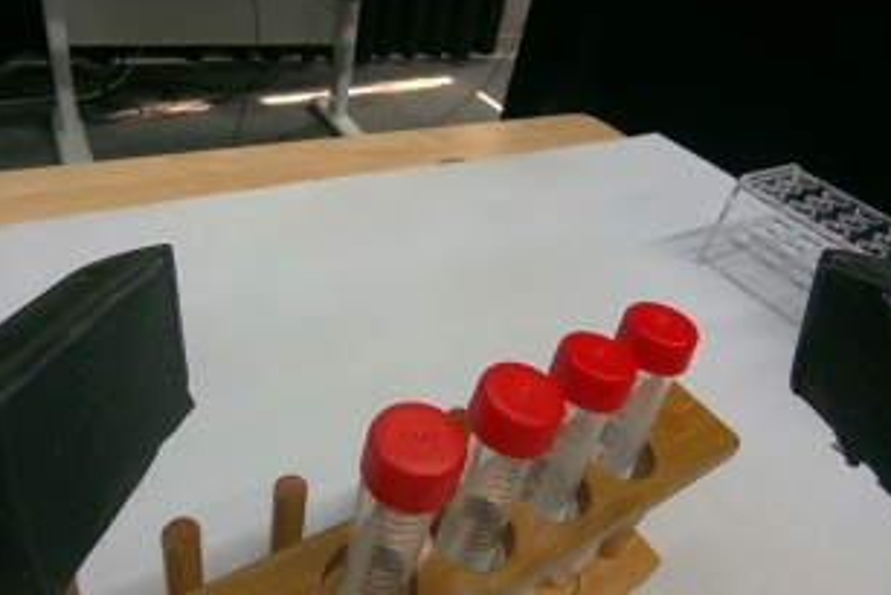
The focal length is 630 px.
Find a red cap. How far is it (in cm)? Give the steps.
Position in the image: (518, 407)
Endpoints: (477, 390), (555, 429)
Apparent size = √((555 − 477)² + (429 − 390)²) = 87 px
Actual size ≈ 1.9 cm
Distance = focal length × actual size ÷ apparent size = 630 × 1.9 ÷ 87 = 13.8 cm
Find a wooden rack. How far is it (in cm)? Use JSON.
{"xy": [692, 442], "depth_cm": 20.5}
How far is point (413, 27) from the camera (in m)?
2.486
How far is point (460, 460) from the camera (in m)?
0.126
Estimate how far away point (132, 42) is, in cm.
157.5
